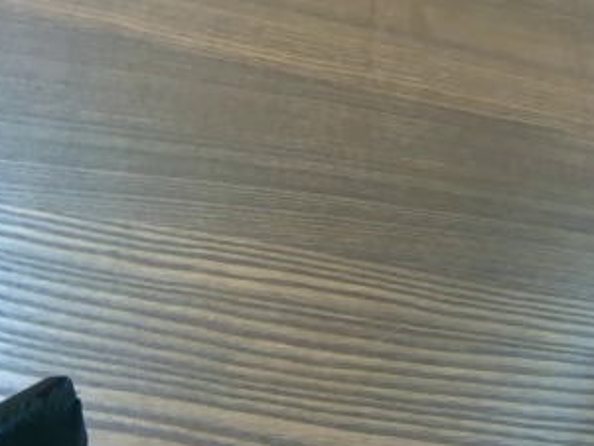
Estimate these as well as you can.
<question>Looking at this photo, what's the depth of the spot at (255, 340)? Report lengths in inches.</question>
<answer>Approx. 13.8 inches.</answer>
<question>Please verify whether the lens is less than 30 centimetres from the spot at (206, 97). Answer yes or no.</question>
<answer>No.</answer>
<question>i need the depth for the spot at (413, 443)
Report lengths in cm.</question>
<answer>Approx. 34.4 centimetres.</answer>
